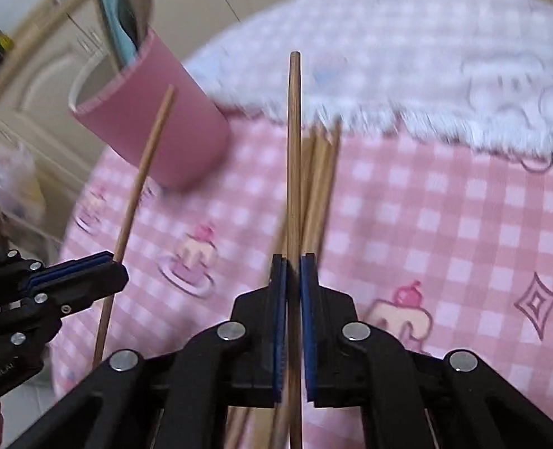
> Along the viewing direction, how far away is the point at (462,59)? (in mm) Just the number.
203
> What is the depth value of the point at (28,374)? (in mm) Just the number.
121
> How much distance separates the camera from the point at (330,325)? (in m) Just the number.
0.089
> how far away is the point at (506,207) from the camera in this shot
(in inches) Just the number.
6.4
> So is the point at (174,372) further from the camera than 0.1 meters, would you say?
no
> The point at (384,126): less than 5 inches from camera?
no
